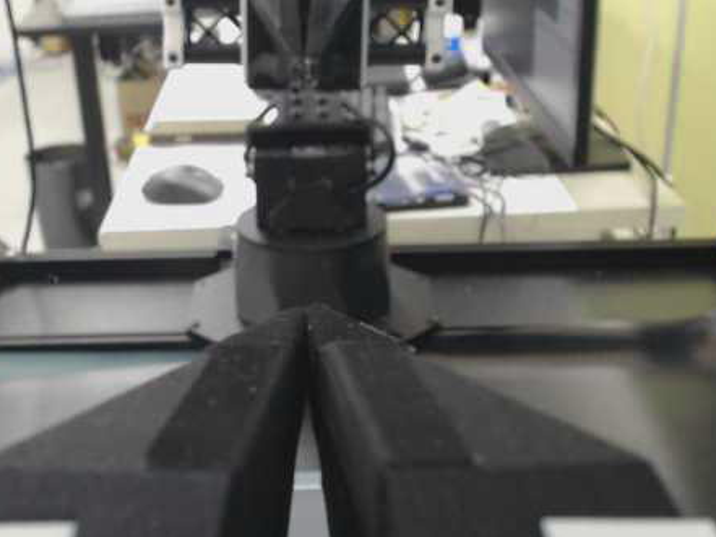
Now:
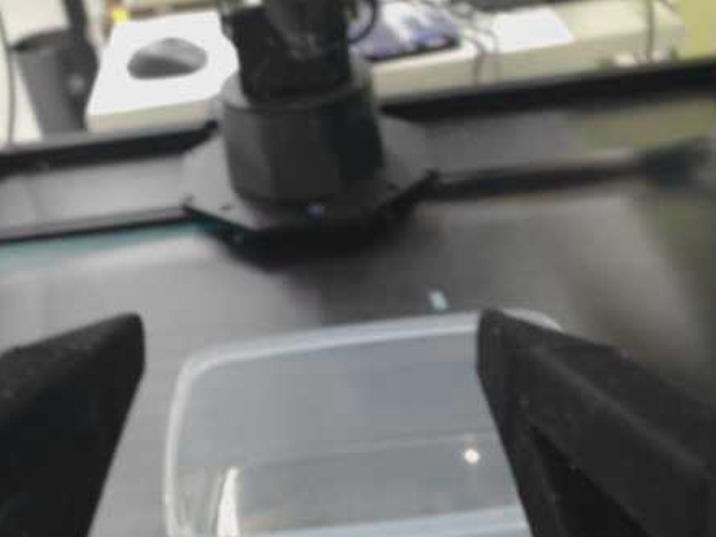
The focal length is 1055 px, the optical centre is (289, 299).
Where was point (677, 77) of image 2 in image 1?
[679, 256]
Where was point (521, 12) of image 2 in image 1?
[529, 177]
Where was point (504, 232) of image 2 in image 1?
[503, 391]
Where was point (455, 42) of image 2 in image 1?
[463, 200]
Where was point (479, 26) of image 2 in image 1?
[488, 187]
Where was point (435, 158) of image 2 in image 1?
[439, 310]
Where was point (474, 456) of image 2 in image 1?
out of view
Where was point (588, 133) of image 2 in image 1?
[590, 302]
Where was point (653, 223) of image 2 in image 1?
[650, 396]
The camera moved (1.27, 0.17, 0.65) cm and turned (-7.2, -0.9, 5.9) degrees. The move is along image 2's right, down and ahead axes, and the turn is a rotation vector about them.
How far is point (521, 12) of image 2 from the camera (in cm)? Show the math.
In image 1: (529, 177)
Lens distortion: small
Corrected for the turn = (529, 177) rotated by (7.2, 0.9, -5.9) degrees = (531, 14)
Parallax in x = 531 - 521 = 10 px
Pixels from centre = 531 - 289 = 242 px
Depth = (focal length * move right - pixels from centre * move ahead) / parallax = (1055 * 1.27 - 242 * 0.65) / 10 = (1339.85 - 157.3) / 10 = 1182.55 / 10 = 118.3 cm
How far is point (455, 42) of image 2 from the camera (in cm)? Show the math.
In image 1: (463, 200)
Lens distortion: small
Corrected for the turn = (463, 200) rotated by (7.2, 0.9, -5.9) degrees = (466, 45)
Parallax in x = 466 - 455 = 11 px
Pixels from centre = 466 - 289 = 177 px
Depth = (focal length * move right - pixels from centre * move ahead) / parallax = (1055 * 1.27 - 177 * 0.65) / 11 = (1339.85 - 115.05) / 11 = 1224.8 / 11 = 111.3 cm
